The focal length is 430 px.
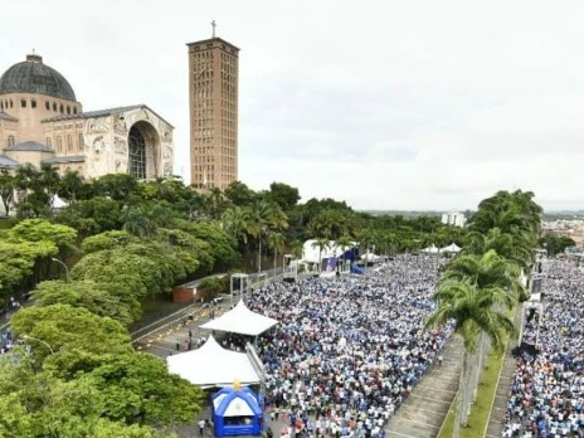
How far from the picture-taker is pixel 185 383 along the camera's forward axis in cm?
1942

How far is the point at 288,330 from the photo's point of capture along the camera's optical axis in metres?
34.3

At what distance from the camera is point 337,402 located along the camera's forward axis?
24.0 meters

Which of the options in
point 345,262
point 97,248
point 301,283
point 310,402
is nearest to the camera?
point 310,402

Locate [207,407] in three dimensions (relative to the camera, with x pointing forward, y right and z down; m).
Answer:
(24.14, -4.79, 10.57)

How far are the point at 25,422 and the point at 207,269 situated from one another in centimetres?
4249

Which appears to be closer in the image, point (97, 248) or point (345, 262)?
point (97, 248)

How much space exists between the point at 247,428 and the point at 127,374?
7176 millimetres

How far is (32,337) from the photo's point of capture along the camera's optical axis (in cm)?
1931

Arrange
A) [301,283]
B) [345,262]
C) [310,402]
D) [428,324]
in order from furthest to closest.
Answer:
[345,262], [301,283], [310,402], [428,324]

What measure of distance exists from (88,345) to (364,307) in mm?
26669

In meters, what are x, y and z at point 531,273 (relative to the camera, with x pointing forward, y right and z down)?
(52.36, 27.58, 6.34)

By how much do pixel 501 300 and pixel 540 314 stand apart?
2066 cm

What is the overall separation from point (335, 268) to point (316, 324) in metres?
32.2

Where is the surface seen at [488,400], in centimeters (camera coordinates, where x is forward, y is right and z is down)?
(2644, 1151, 1069)

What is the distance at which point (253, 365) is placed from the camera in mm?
28264

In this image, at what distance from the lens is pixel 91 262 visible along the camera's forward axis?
35458mm

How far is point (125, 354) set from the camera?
18835 mm

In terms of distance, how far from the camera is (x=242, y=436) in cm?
2155

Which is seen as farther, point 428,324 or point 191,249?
point 191,249

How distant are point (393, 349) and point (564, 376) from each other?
1001 centimetres

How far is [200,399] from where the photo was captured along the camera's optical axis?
2152 centimetres

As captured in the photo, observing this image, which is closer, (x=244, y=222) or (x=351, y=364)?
(x=351, y=364)
